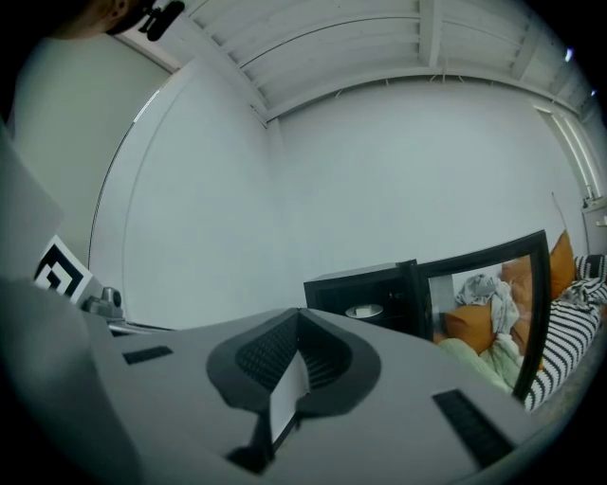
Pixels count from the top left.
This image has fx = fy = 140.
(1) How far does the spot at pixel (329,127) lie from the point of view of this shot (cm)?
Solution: ~108.9 cm
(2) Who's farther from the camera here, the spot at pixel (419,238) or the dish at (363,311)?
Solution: The spot at pixel (419,238)
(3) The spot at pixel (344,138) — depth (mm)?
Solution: ~1020 mm
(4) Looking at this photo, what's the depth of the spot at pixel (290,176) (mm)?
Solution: ~1160 mm
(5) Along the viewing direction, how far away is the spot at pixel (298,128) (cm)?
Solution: ~121.7 cm
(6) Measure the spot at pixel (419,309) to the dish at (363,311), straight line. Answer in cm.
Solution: ~22.6 cm
